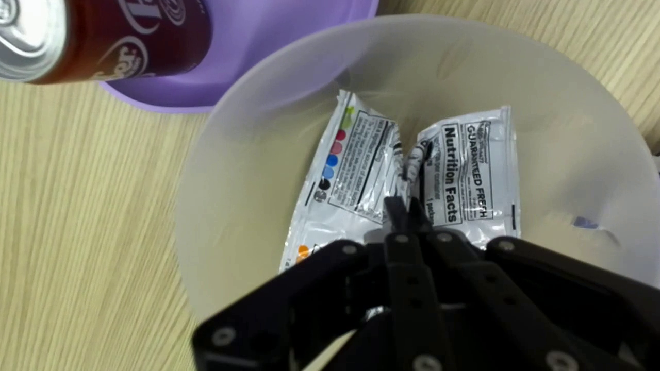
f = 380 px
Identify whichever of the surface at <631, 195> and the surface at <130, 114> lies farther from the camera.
the surface at <130, 114>
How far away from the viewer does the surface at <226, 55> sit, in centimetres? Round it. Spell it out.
twenty-three centimetres
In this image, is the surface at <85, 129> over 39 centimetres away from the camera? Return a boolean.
false
